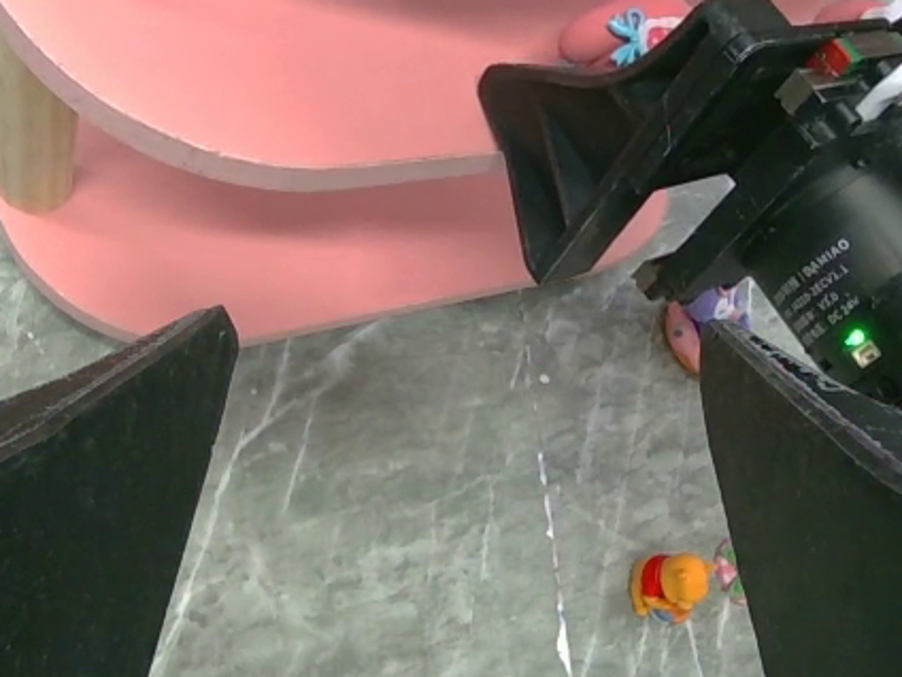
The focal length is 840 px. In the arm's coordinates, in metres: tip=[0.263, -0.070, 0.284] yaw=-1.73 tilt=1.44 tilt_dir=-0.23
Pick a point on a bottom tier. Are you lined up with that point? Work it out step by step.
Bottom tier: at (149, 243)
Where the gripper would land if it went straight down: (195, 561)
Gap right in the image ~ -0.050 m
Gap up in the image ~ 0.130 m
Image right, in the arm's axes = (cos(yaw), sin(yaw)) = (cos(-1.73), sin(-1.73)) = (-0.159, -0.987)
Image up, in the arm's axes = (-sin(yaw), cos(yaw)) = (0.987, -0.159)
Move = gap right * image right + gap up * image up = -0.050 * (-0.159, -0.987) + 0.130 * (0.987, -0.159) = (0.136, 0.029) m
Target = tip + move = (0.263, -0.070) + (0.136, 0.029) = (0.399, -0.041) m
Distance to move = sqrt(0.136**2 + 0.029**2) = 0.139 m
Lined up (within 0.02 m)? 0.139 >= 0.02, so no
